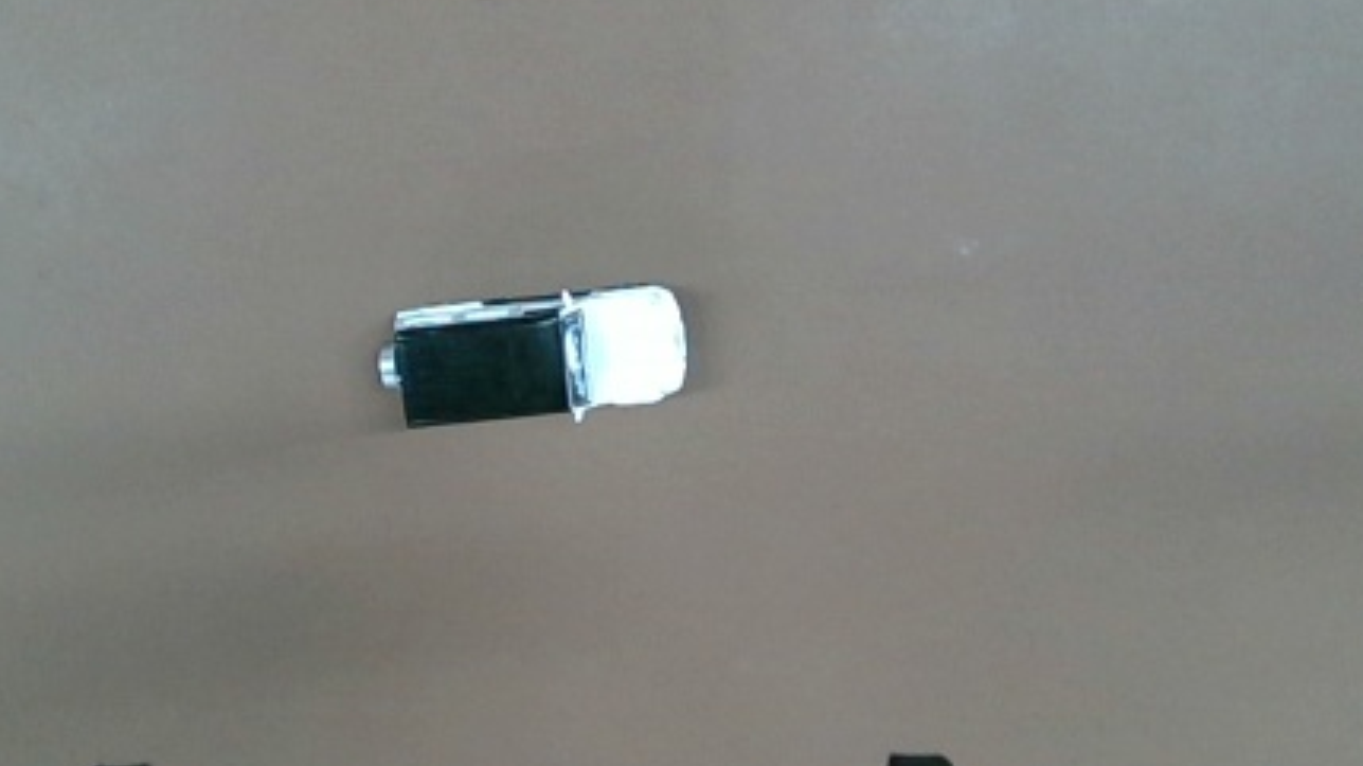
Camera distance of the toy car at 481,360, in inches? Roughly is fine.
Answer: Depth: 21 inches.
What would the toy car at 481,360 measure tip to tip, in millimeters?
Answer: 133 millimeters or so.
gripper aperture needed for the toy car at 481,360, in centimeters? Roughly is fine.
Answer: About 5 centimeters across.
